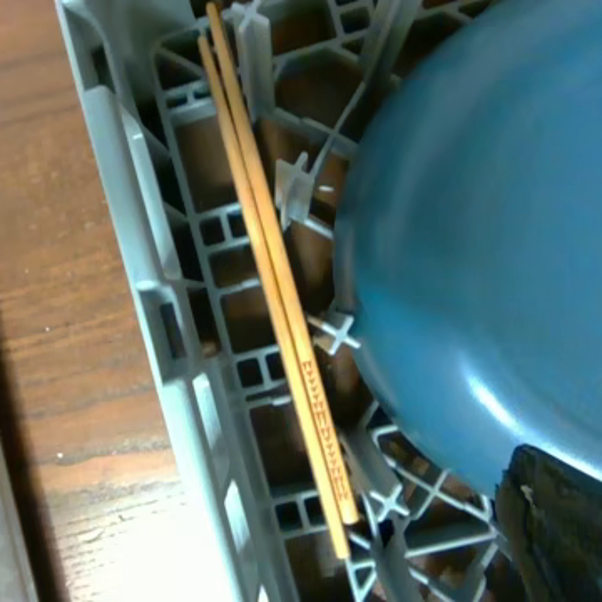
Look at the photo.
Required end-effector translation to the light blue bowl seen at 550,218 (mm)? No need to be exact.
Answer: right 94, up 28, forward 80
